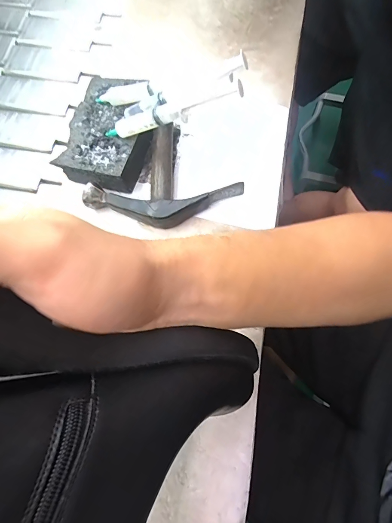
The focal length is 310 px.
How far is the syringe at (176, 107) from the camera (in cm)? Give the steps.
Opposite edges: (107, 136), (242, 86)
Physical size ~ 14.4 cm
Apparent size = sqrt((242 - 107)**2 + (136 - 86)**2) = 144 px
Distance = focal length * physical size / apparent size = 310 * 14.4 / 144 = 31.0 cm
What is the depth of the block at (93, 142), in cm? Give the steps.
Opposite edges: (133, 79), (84, 184)
Physical size ~ 13.3 cm
Apparent size = sqrt((133 - 84)**2 + (184 - 79)**2) = 116 px
Distance = focal length * physical size / apparent size = 310 * 13.3 / 116 = 35.5 cm
